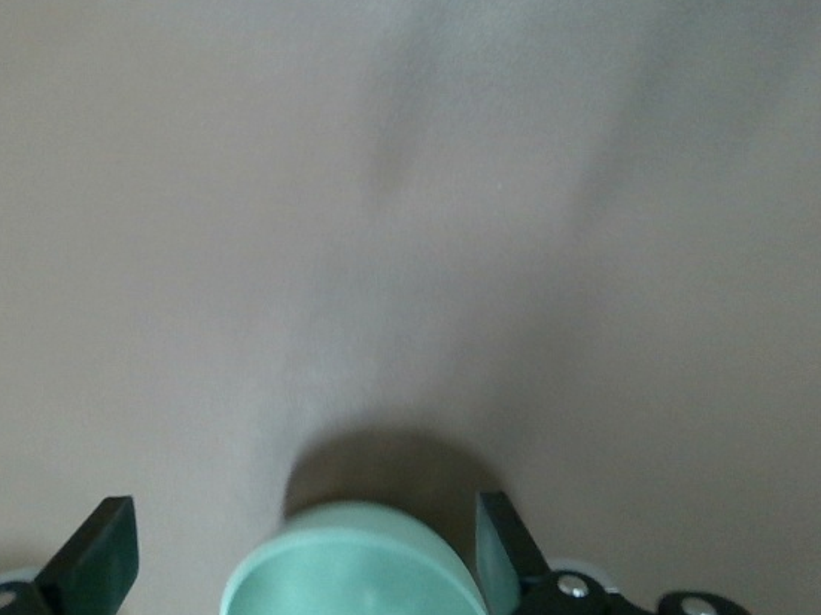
Question: Gripper-frame vertical error to the green bowl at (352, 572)?
A: 11cm up
B: 11cm down
Answer: B

Question: In the direction the gripper is pointing, how far off is the green bowl?
A: 13cm
B: 32cm
C: 8cm
D: 20cm
Answer: A

